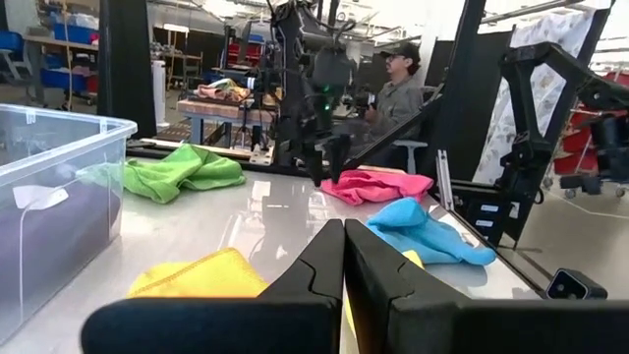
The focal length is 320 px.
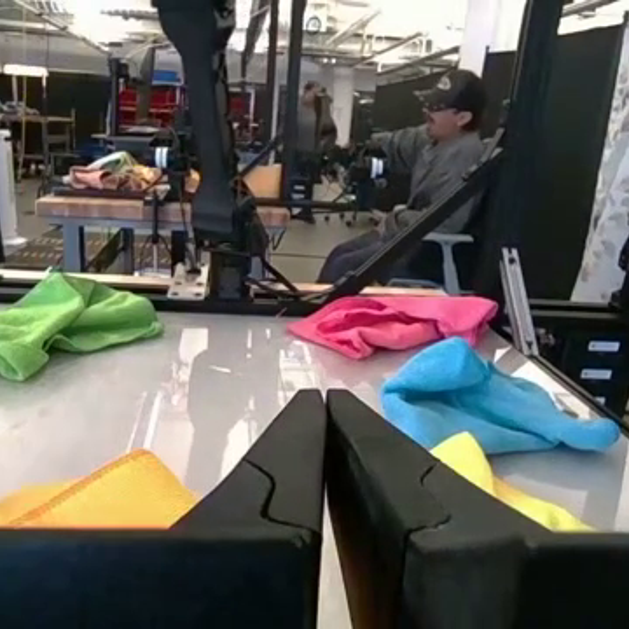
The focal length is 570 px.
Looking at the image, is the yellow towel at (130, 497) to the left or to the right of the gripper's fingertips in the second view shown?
left
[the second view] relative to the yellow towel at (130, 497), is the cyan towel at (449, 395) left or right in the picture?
right
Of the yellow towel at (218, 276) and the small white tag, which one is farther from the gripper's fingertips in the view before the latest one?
the small white tag
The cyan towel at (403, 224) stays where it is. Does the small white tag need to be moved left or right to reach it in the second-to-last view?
right
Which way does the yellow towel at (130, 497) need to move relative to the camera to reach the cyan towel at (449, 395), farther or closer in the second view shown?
farther
